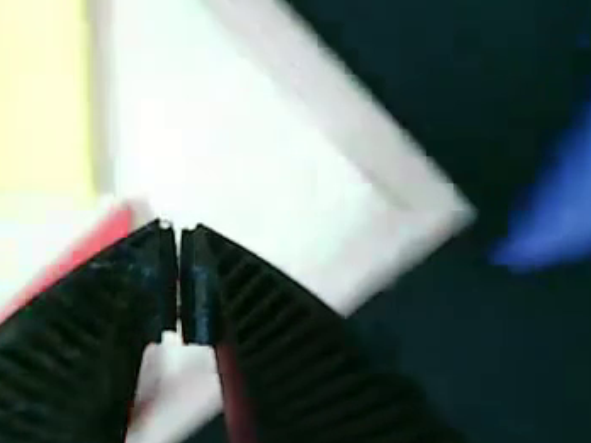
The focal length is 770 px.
camera-to-surface at [141, 163] distance (centimeters): 18.4
additional distance the surface at [498, 343] beyond the surface at [75, 224] (centimeters): 3.0
measured depth of the surface at [39, 213] (centimeters): 18.8
lens-to-surface at [265, 12] distance (centimeters): 16.9
